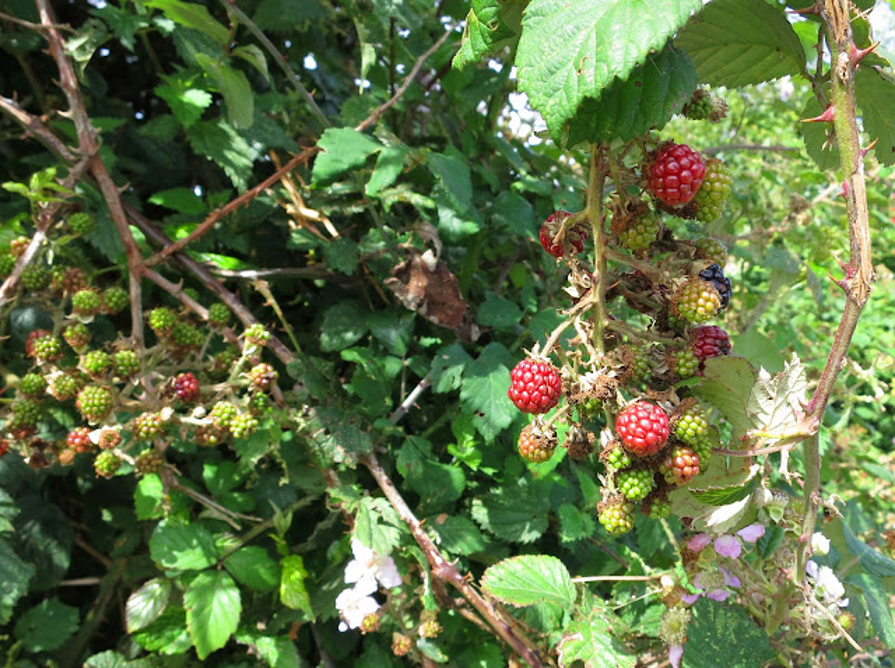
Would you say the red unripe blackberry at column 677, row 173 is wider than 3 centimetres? No.
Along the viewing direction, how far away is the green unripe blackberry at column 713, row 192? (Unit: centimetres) Roughly 20.9 centimetres.
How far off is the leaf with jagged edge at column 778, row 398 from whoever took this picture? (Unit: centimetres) Roughly 21.1 centimetres.
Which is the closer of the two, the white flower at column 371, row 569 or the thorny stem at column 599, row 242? The thorny stem.
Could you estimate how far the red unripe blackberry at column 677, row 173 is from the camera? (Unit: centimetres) Roughly 19.8 centimetres.
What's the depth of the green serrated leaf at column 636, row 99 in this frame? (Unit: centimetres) Roughly 19.7 centimetres.
